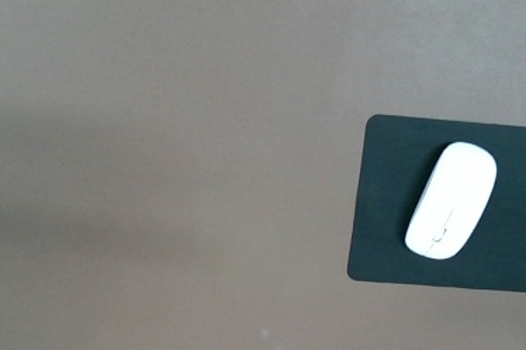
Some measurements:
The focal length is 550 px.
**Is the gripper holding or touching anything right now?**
No gripper is visible in the photo, and nothing is seen being held or touched.

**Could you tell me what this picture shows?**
A white computer mouse rests on a dark mouse pad at the right side of a plain brownish-grey surface.

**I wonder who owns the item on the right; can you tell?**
I can't tell who owns it from the photo.

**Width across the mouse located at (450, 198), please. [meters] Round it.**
0.06

